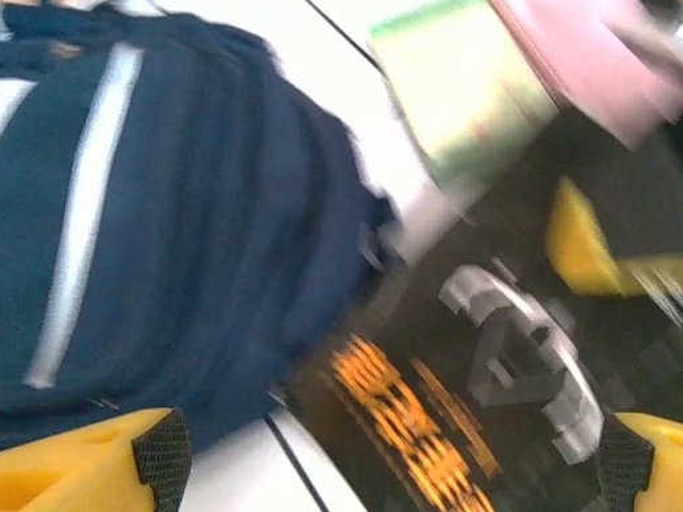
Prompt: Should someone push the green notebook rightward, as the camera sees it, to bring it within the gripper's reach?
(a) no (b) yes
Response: (a) no

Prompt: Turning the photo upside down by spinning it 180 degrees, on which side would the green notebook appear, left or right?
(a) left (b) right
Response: (a) left

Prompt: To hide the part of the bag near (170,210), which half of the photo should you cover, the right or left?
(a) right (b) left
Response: (b) left

